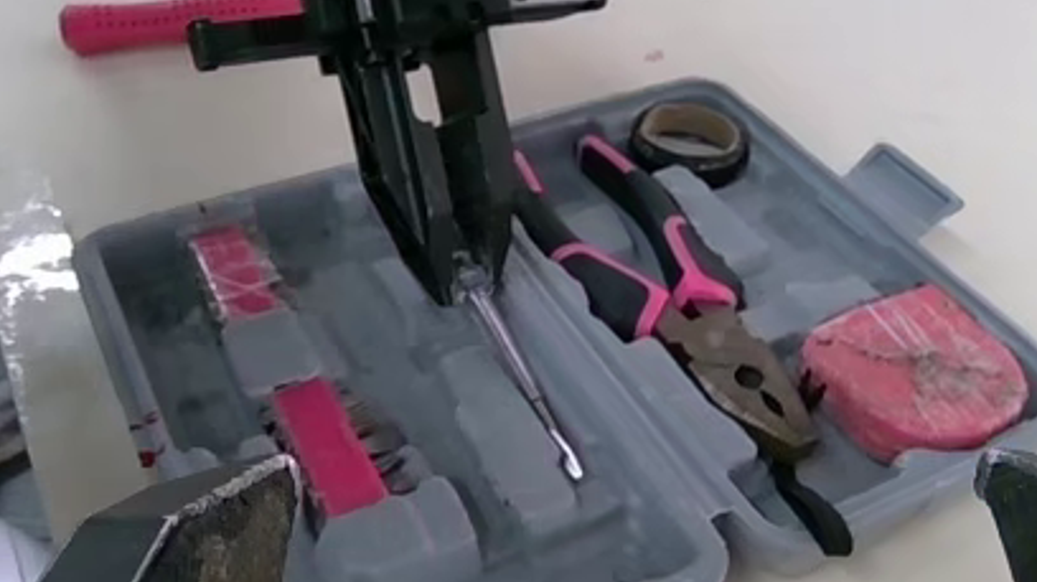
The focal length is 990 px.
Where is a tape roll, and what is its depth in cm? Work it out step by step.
Position in the image: (692, 135)
Endpoints: (635, 124), (747, 156)
Apparent span = sqrt((747 - 635)^2 + (156 - 124)^2) = 116 px
Real span ≈ 4.3 cm
Distance from the camera = focal length * real span / apparent span = 990 * 4.3 / 116 = 36.7 cm
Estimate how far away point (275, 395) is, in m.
0.271
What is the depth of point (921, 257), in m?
0.326
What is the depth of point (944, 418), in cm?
27.6
